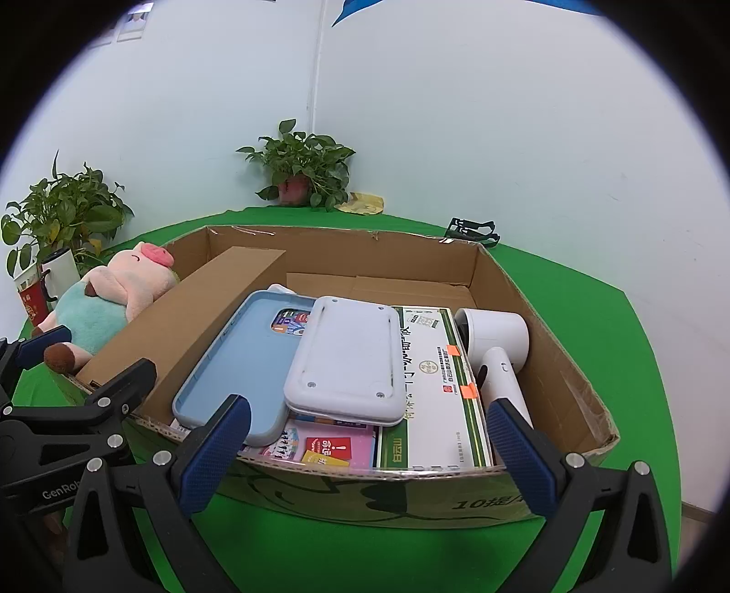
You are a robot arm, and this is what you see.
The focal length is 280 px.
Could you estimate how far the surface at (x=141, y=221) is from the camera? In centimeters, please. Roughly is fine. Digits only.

80

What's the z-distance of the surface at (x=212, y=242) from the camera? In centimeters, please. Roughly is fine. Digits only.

41

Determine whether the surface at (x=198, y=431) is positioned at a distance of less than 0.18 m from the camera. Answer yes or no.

yes

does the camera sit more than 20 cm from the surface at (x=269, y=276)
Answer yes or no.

yes

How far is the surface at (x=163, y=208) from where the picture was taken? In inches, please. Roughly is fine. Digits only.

34

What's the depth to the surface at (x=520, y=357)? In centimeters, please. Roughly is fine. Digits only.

20

